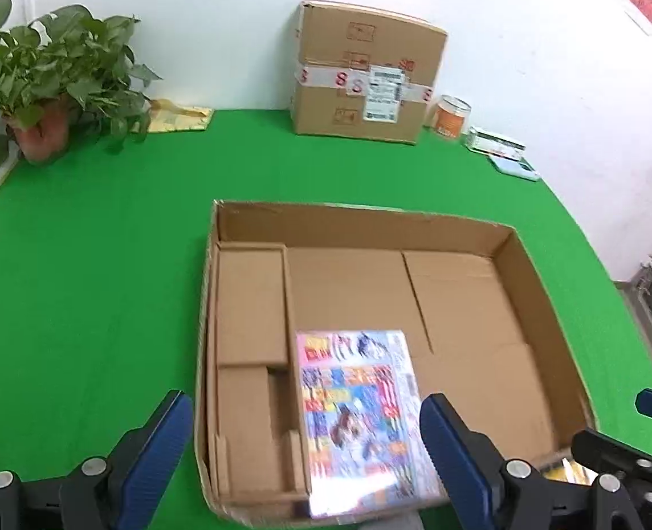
Checking the orange jar near (452,116) against the cardboard divider near (252,304), the one with less depth is the cardboard divider.
From the lens, the potted plant near (41,82) is about 393 mm away.
The range from the camera to the sealed carton near (366,70) is 640 mm.
The camera depth at the open shallow cardboard box near (469,313) is 471 mm.
The distance between the camera and the colourful flat packet near (360,412) comes out to 322 mm.
From the lens, the spot at (537,68) is about 741 mm away.
The cardboard divider near (252,304) lies at a distance from the colourful flat packet near (360,412) of about 157 mm.
The spot at (597,204) sits 1168 mm from the camera.
